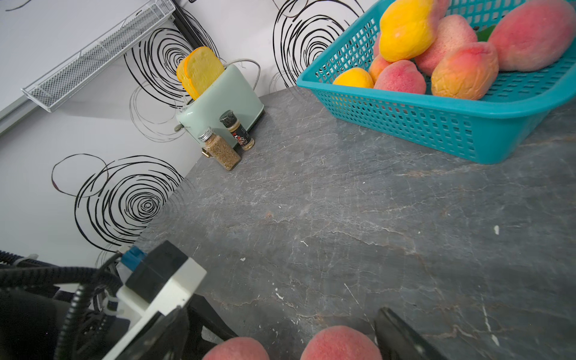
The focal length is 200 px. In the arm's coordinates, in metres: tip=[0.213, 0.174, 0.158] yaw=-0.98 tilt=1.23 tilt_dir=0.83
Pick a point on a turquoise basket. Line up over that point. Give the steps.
Turquoise basket: pixel (405, 124)
Where the gripper would land: (372, 328)
Offset right in the image ≈ 0.104 m
Offset up in the image ≈ 0.200 m
Image right, in the arm's axes = (cos(yaw), sin(yaw)) = (cos(-0.98), sin(-0.98)) = (0.557, -0.830)
Image up, in the arm's axes = (-sin(yaw), cos(yaw)) = (0.830, 0.557)
Move = offset right × image right + offset up × image up = 0.104 × (0.557, -0.830) + 0.200 × (0.830, 0.557) = (0.224, 0.025) m
Goal = tip + move = (0.213, 0.174) + (0.224, 0.025) = (0.437, 0.199) m
Length of the move = √(0.224² + 0.025²) = 0.225 m
Lined up to begin with (within 0.02 m)? 0.225 ≥ 0.02, so no
